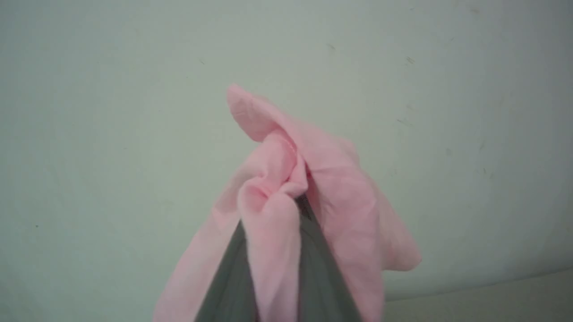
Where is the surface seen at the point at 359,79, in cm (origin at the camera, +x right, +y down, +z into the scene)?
(11.7, -12.3, 34.8)

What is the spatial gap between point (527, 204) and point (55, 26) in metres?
0.95

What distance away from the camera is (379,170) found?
402mm

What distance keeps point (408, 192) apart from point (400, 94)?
186 millimetres

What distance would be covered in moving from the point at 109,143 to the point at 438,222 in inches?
25.21

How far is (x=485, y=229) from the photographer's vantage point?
457mm

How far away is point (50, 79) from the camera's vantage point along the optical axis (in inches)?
13.11

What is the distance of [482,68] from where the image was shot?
0.34 metres

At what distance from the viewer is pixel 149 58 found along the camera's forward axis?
0.33m

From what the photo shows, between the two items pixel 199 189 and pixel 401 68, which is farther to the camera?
pixel 199 189

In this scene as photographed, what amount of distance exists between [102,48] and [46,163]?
9.45 inches

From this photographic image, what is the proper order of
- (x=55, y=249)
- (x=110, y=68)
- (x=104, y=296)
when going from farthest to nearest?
1. (x=104, y=296)
2. (x=55, y=249)
3. (x=110, y=68)

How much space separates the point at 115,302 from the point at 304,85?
0.67 meters

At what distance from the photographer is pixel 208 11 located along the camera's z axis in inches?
13.79

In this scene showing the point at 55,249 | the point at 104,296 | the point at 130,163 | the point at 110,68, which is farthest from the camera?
the point at 104,296

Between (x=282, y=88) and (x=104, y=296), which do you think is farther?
(x=104, y=296)

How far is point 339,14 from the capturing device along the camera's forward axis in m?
0.32

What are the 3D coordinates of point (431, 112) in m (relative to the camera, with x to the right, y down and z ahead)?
(0.245, -0.077, 0.364)

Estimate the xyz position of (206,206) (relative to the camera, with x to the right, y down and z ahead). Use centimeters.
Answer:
(-15.1, 9.3, 42.6)

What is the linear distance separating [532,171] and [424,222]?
8.98 inches

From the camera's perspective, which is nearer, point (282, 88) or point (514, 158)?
point (282, 88)

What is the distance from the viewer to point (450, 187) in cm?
41.7

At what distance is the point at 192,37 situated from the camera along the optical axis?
0.33 m
